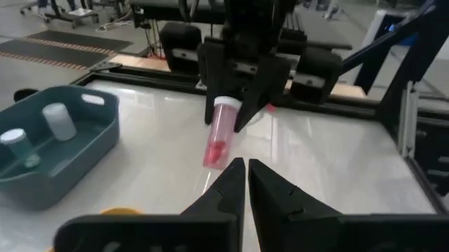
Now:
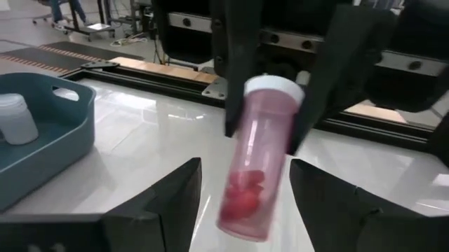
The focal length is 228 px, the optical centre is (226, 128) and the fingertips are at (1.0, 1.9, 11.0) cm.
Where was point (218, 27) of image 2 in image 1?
[201, 61]
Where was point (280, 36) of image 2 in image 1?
[238, 64]
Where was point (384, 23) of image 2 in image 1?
[286, 64]
